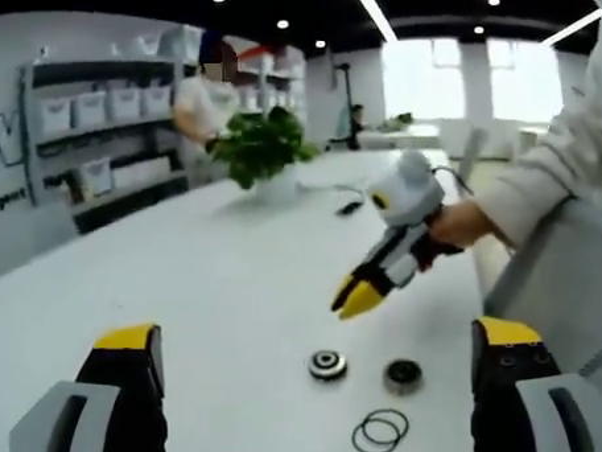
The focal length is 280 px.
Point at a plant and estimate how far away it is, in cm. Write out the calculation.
Pixel: (259, 146)
Edges: (222, 160), (300, 125)
Size in pixels = sqrt((300 - 222)^2 + (160 - 125)^2) = 85 px
True size ≈ 28.2 cm
Depth = focal length * true size / size in pixels = 280 * 28.2 / 85 = 92.9 cm
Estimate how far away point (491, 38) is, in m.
3.803
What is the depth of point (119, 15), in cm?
194.1
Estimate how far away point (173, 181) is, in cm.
278.2
